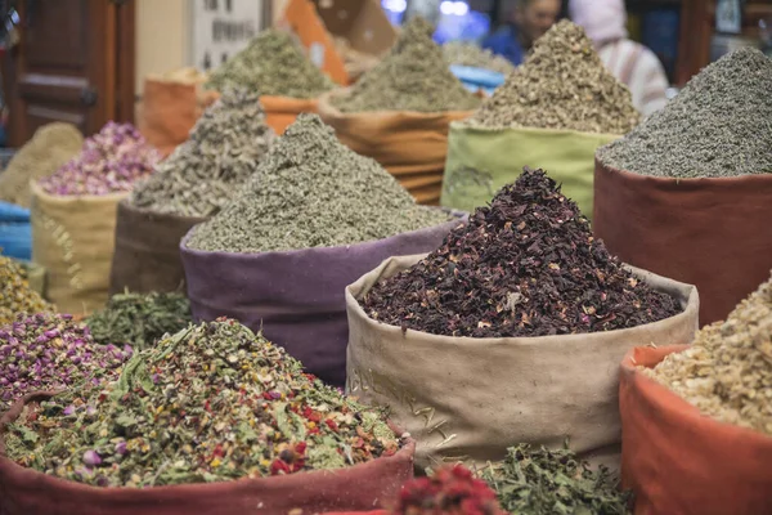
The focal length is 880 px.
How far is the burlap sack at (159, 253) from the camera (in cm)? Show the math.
Edge pixels: (122, 200), (122, 292)
True size ≈ 23.4 cm
Apparent size = 292 − 200 = 92 px
Depth = focal length × true size ÷ apparent size = 880 × 23.4 ÷ 92 = 223.8 cm
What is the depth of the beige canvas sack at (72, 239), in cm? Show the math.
Edge pixels: (79, 195), (79, 314)
True size ≈ 35.5 cm
Apparent size = 314 − 195 = 119 px
Depth = focal length × true size ÷ apparent size = 880 × 35.5 ÷ 119 = 262.5 cm
